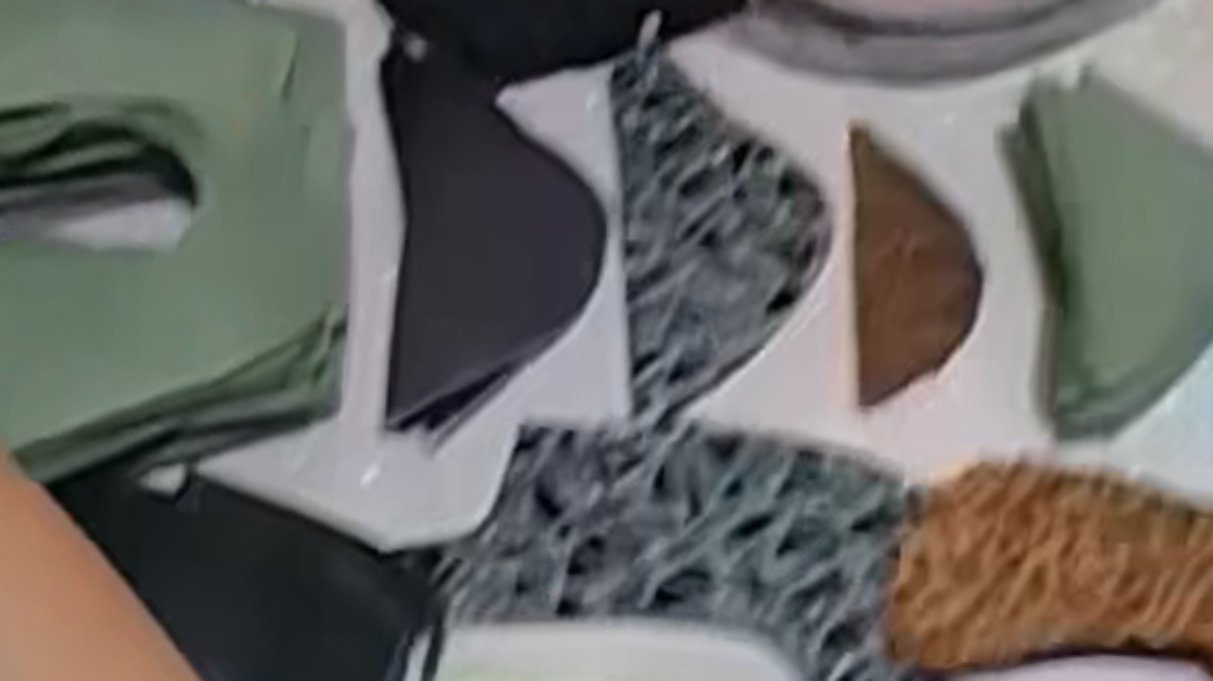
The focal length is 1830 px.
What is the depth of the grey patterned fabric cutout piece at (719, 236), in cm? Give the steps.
Edges: (646, 48), (671, 419)
Actual span ≈ 12.7 cm
Span in the image = √((671 - 646)² + (419 - 48)²) = 372 px
Distance from the camera = focal length × actual span / span in the image = 1830 × 12.7 / 372 = 62.5 cm
